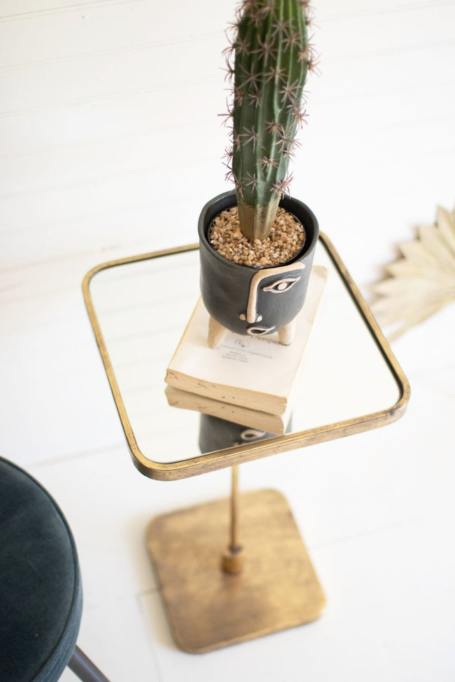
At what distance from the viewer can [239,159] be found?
672 mm

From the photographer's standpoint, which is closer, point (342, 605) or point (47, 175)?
point (47, 175)

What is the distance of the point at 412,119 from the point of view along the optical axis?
1089 mm

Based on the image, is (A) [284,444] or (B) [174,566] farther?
(B) [174,566]

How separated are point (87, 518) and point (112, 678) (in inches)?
14.0

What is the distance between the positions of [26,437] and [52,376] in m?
0.20

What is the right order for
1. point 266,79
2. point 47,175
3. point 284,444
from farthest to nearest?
point 47,175
point 284,444
point 266,79

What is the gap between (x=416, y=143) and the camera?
1134 mm

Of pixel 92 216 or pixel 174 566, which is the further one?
pixel 174 566

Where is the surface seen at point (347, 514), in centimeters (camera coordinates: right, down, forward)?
(29, 42, 147)

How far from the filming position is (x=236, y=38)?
2.01 feet

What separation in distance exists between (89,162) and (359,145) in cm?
49

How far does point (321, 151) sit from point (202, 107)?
25 cm

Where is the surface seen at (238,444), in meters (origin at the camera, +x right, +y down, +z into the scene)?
(0.02, 0.14, 0.84)

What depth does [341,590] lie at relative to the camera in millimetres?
1346

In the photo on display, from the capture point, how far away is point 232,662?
1.25 meters

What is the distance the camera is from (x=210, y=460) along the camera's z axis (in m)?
0.80

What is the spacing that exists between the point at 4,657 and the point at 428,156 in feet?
3.59

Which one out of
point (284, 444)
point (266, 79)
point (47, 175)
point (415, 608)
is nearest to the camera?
point (266, 79)

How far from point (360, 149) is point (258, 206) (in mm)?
491

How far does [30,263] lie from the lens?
112cm

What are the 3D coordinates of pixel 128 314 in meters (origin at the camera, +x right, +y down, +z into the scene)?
(-0.17, -0.05, 1.03)

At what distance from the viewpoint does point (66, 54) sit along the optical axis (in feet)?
2.85
